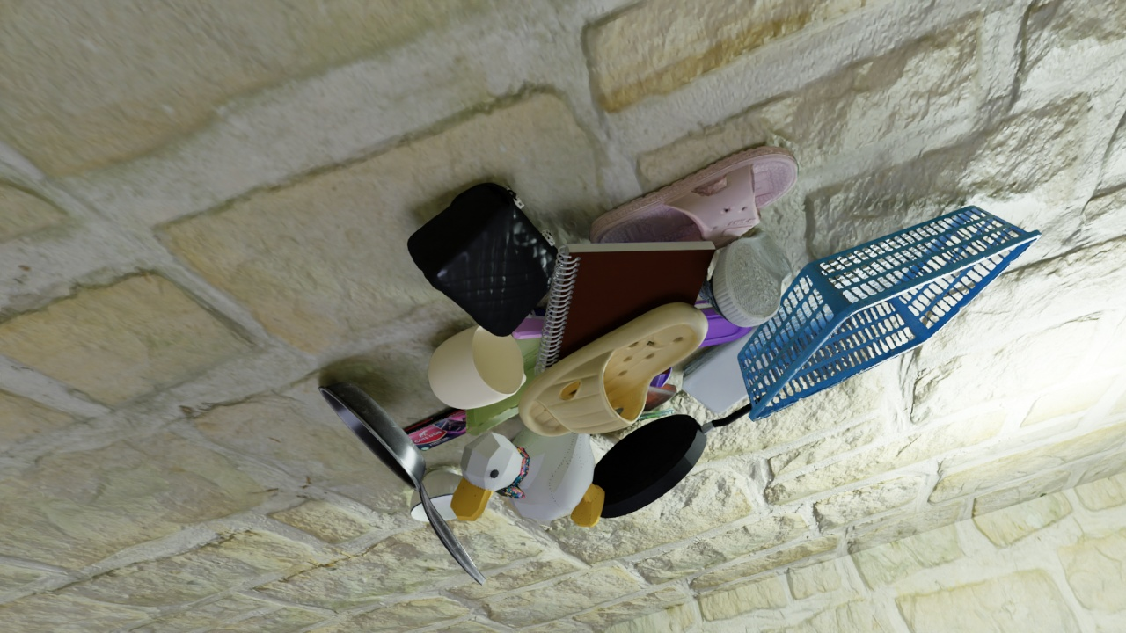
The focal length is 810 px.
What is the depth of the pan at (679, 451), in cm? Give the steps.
Edges: (600, 515), (750, 404)
Real size across the line of sight: about 29.8 cm
Apparent size = sqrt((750 - 600)^2 + (515 - 404)^2) = 187 px
Distance from the camera = focal length * real size / apparent size = 810 * 29.8 / 187 = 129.1 cm
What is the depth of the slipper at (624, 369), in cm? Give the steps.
Edges: (527, 428), (706, 324)
Real size across the line of sight: about 24.0 cm
Apparent size = sqrt((706 - 527)^2 + (428 - 324)^2) = 207 px
Distance from the camera = focal length * real size / apparent size = 810 * 24.0 / 207 = 93.9 cm
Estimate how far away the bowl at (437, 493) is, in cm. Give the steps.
Edges: (446, 465), (446, 521)
Real size across the line of sight: about 9.6 cm
Apparent size = 521 - 465 = 56 px
Distance from the camera = focal length * real size / apparent size = 810 * 9.6 / 56 = 138.9 cm
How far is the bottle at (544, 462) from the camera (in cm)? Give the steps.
Edges: (495, 487), (588, 487)
Real size across the line of sight: about 15.3 cm
Apparent size = 588 - 495 = 93 px
Distance from the camera = focal length * real size / apparent size = 810 * 15.3 / 93 = 133.3 cm
